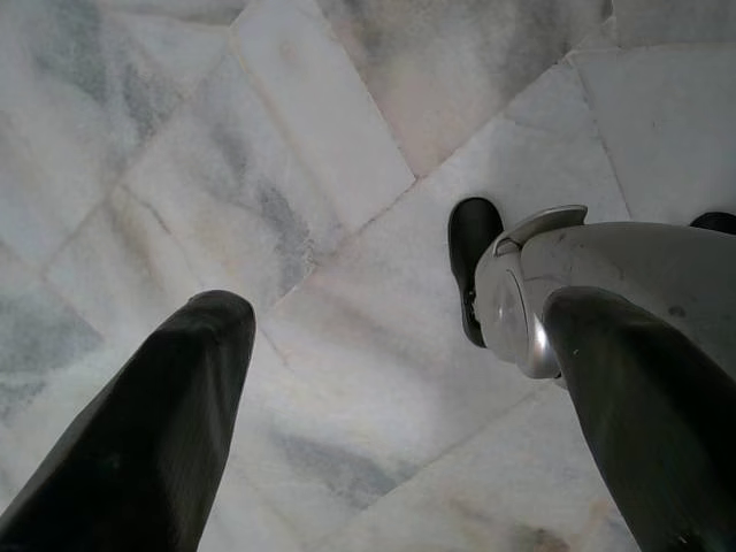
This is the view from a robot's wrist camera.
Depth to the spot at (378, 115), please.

59.0 centimeters

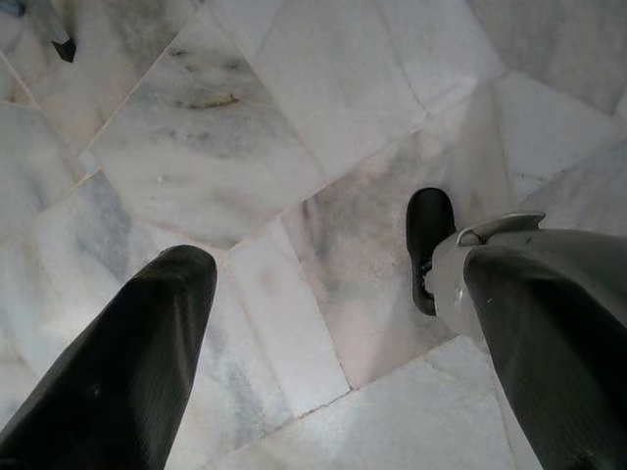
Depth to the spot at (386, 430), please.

67.1 centimeters

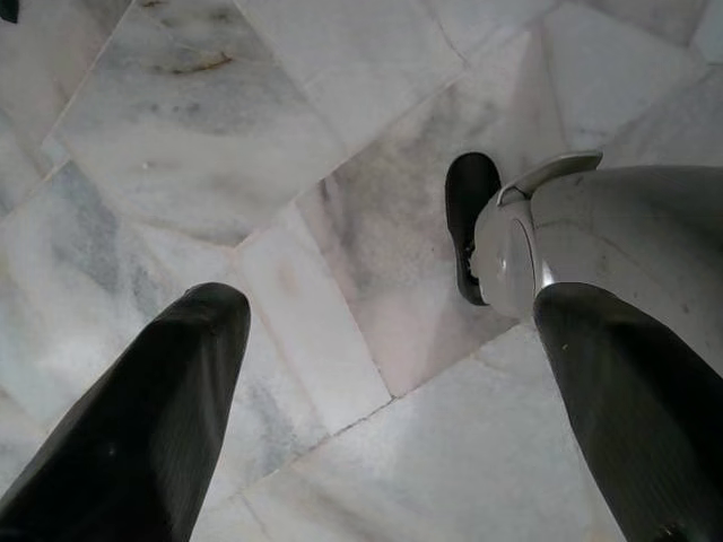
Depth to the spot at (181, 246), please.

65.4 centimeters

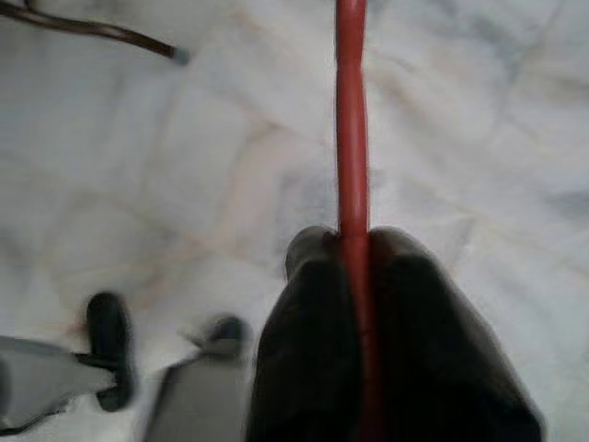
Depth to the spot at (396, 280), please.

6.9 centimeters

